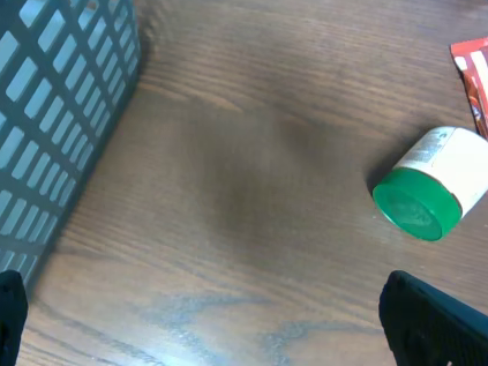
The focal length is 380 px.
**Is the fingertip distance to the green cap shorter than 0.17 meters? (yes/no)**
No

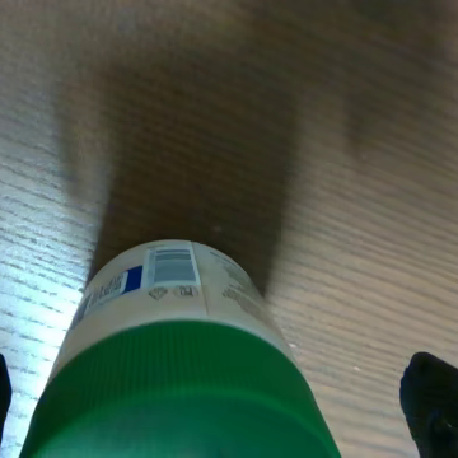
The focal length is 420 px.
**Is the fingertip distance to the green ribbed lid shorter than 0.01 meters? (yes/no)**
No

